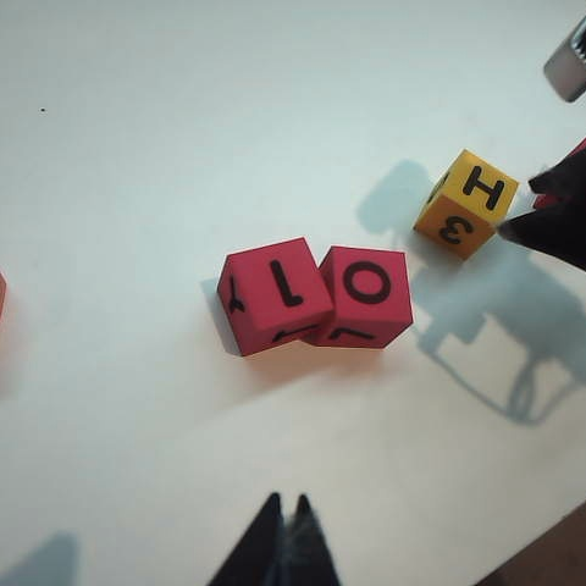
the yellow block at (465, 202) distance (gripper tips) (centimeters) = 33.3
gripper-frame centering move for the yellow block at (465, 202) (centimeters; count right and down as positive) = 9.5, 5.5
